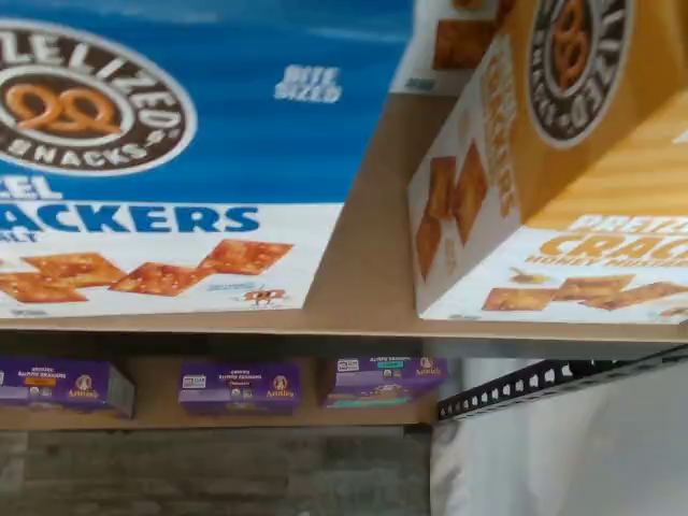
Input: Compute the depth of the surface at <597, 497> in camera coordinates.
Output: Around 83.6 centimeters
Input: Is the surface at <634, 151> set back farther from the camera than the surface at <14, 343>? Write 1 for yes and 0 for no.
Output: 0
Input: Which is more close to camera, the surface at <469, 195> or the surface at <173, 371>?
Output: The surface at <469, 195>
Input: What depth would a depth sensor at the camera report for the surface at <252, 488>?
Output: Around 97.2 centimeters
